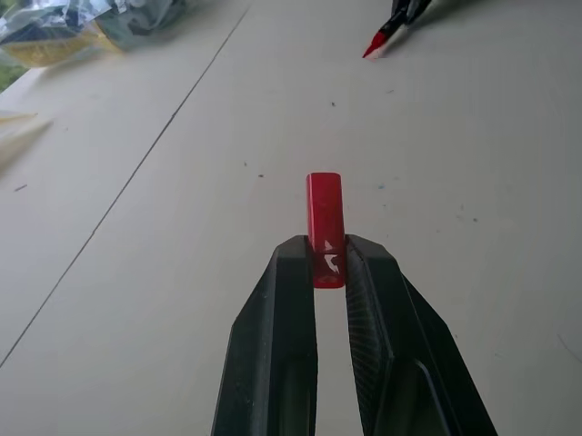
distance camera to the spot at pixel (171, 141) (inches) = 11
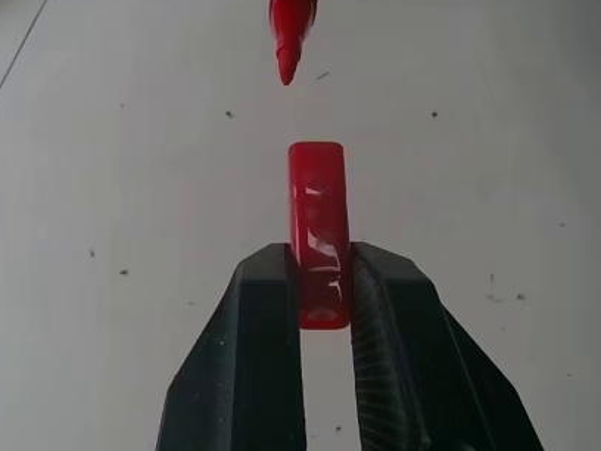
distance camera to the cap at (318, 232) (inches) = 4
